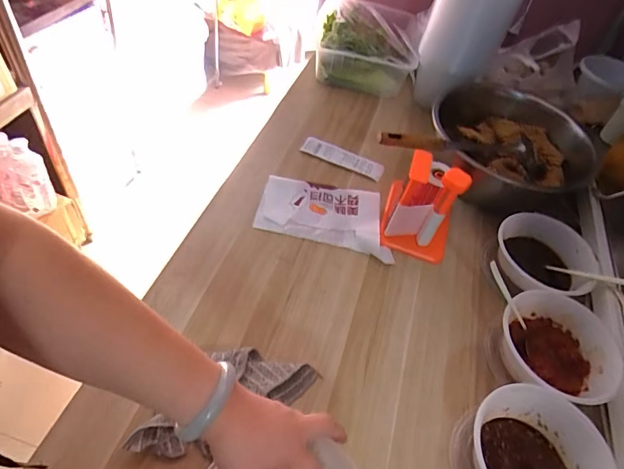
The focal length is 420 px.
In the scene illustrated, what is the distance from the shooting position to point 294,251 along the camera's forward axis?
2.289 ft

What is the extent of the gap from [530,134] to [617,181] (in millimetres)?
191

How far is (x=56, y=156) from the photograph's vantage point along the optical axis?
4.180 feet

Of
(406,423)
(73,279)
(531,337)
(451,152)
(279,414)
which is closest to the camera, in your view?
(73,279)

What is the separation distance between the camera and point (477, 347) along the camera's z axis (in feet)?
2.119

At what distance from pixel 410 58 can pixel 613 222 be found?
588 mm

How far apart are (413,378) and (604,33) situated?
3.223 ft

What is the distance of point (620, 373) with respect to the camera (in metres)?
0.573

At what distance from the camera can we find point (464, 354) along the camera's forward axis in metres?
0.633

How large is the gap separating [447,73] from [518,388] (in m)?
0.669

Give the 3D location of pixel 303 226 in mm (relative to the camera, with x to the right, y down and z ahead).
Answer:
(-15, -13, 747)

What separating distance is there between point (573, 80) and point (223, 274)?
35.07 inches

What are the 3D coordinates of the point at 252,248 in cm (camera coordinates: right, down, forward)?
(-9.8, 2.3, 69.3)

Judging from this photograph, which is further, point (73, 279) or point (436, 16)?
point (436, 16)

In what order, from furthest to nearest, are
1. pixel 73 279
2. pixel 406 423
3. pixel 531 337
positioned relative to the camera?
pixel 531 337, pixel 406 423, pixel 73 279

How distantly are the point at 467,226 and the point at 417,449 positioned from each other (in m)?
0.429

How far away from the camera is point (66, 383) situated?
58.3 centimetres

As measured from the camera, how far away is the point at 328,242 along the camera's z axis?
72.8 centimetres

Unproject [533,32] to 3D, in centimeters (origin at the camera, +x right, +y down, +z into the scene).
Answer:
(55.5, -50.4, 105.0)

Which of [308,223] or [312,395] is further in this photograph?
[308,223]

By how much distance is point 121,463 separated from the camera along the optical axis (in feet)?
1.603

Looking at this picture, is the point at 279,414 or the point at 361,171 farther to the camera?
the point at 361,171

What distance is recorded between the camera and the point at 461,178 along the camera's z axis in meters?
0.621
